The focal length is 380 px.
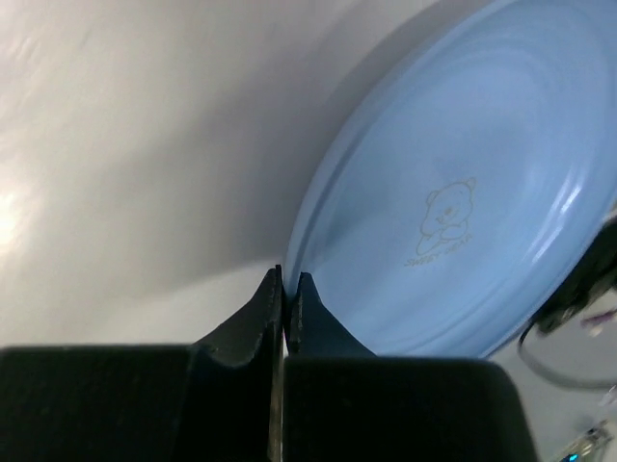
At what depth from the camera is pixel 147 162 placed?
0.396 feet

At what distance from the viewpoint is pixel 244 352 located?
7.2cm

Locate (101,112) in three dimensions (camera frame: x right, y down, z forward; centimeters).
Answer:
(-6.0, -3.5, 10.9)

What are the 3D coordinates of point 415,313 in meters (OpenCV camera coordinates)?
(0.061, 0.045, 0.214)

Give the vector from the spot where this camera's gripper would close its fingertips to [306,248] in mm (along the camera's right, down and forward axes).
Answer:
(5, -11, 7)

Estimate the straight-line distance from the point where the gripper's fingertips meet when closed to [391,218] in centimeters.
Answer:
5.4

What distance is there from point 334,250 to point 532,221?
0.429 ft

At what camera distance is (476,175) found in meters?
0.180

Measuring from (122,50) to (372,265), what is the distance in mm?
130

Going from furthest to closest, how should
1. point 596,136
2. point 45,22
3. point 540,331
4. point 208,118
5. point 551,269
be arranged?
point 540,331 > point 551,269 > point 596,136 > point 208,118 > point 45,22

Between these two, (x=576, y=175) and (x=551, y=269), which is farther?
(x=551, y=269)

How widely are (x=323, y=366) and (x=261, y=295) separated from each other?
8.2 centimetres

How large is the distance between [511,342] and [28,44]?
33.5 centimetres

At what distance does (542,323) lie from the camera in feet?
0.944

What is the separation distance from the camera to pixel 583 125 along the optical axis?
0.616 feet

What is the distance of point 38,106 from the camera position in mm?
102

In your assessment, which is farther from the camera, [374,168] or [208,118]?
[374,168]

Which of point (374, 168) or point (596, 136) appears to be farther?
point (596, 136)

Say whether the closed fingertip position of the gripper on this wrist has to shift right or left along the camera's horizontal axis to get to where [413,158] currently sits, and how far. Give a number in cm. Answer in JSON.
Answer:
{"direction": "right", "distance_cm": 5.0}

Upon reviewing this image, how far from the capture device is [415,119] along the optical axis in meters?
0.148

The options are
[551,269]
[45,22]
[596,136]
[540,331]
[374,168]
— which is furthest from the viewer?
[540,331]

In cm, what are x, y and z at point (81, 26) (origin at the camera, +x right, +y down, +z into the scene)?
(-5.9, -5.4, 9.7)

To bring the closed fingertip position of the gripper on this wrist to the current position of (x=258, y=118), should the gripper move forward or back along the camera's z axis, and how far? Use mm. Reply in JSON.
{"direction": "back", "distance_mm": 21}

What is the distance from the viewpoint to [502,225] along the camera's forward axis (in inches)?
8.24

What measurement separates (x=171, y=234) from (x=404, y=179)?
0.319 ft

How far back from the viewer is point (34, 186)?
111 millimetres

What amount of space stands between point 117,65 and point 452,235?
16.5 cm
